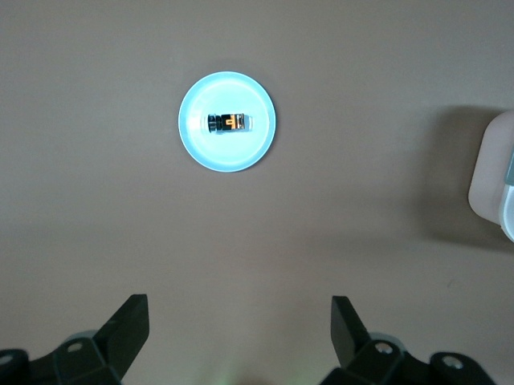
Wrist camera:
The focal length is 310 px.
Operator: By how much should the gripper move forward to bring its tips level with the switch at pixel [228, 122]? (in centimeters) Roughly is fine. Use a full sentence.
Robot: Looking down the gripper's axis, the fingertips are behind the switch at pixel [228, 122] by 41 cm.
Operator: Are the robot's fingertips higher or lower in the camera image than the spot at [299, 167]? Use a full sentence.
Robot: In the camera image, the robot's fingertips appear lower than the spot at [299, 167].
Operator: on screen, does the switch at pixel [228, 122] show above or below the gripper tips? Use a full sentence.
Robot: The switch at pixel [228, 122] appears above the gripper tips in the photo.
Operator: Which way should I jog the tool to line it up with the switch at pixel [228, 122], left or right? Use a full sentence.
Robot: To bring the tool in line with the switch at pixel [228, 122], nudge it left.
